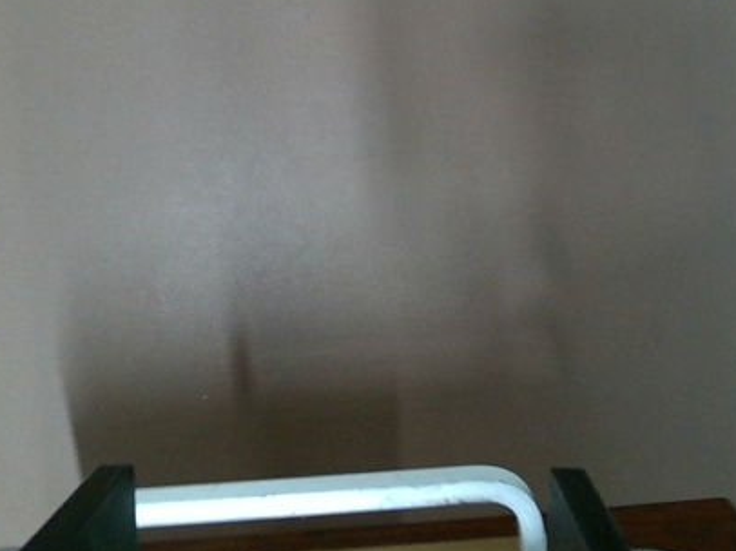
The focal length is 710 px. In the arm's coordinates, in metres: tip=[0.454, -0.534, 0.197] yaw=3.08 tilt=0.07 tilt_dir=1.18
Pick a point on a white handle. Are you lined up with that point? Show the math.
White handle: at (457, 484)
Going straight down, the gripper lands at: (377, 279)
Error right in the image ≈ 0.030 m
Error up in the image ≈ -0.031 m
Image right, in the arm's axes = (cos(yaw), sin(yaw)) = (cos(3.08), sin(3.08)) = (-0.998, 0.062)
Image up, in the arm's axes = (-sin(yaw), cos(yaw)) = (-0.062, -0.998)
Move = error right · image right + error up · image up = 0.030 · (-0.998, 0.062) + (-0.031) · (-0.062, -0.998) = (-0.028, 0.033) m
Target = tip + move = (0.454, -0.534) + (-0.028, 0.033) = (0.426, -0.501) m
Length of the move = √((-0.028)² + 0.033²) = 0.043 m
Lined up (within 0.02 m)? 0.043 ≥ 0.02, so no
